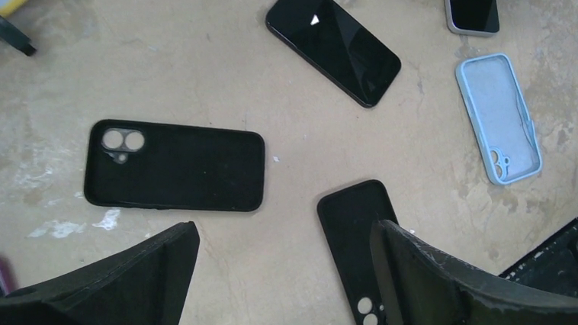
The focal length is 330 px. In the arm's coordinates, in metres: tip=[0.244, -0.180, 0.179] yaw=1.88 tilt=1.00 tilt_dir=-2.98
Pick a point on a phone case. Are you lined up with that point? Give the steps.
Phone case: at (195, 168)
Where the gripper would land if lowered straight down: (252, 224)
Gap right in the picture: about -0.053 m
Gap up in the picture: about 0.050 m
Picture right, in the arm's axes = (cos(yaw), sin(yaw)) = (cos(1.88), sin(1.88)) = (-0.304, 0.953)
Picture up, in the arm's axes = (-sin(yaw), cos(yaw)) = (-0.953, -0.304)
Move = gap right * picture right + gap up * picture up = -0.053 * (-0.304, 0.953) + 0.050 * (-0.953, -0.304) = (-0.032, -0.066) m
New position = tip + move = (0.244, -0.180) + (-0.032, -0.066) = (0.212, -0.246) m
Distance to move = sqrt((-0.032)^2 + (-0.066)^2) = 0.073 m
Lined up (within 0.02 m)? 0.073 >= 0.02, so no
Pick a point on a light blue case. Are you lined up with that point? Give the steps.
Light blue case: at (496, 106)
Where the gripper would land if lowered straight down: (252, 224)
Gap right in the picture: about 0.286 m
Gap up in the picture: about 0.140 m
Picture right, in the arm's axes = (cos(yaw), sin(yaw)) = (cos(1.88), sin(1.88)) = (-0.304, 0.953)
Picture up, in the arm's axes = (-sin(yaw), cos(yaw)) = (-0.953, -0.304)
Move = gap right * picture right + gap up * picture up = 0.286 * (-0.304, 0.953) + 0.140 * (-0.953, -0.304) = (-0.220, 0.230) m
New position = tip + move = (0.244, -0.180) + (-0.220, 0.230) = (0.024, 0.050) m
Distance to move = sqrt((-0.220)^2 + 0.230^2) = 0.318 m
Lined up (within 0.02 m)? 0.318 >= 0.02, so no
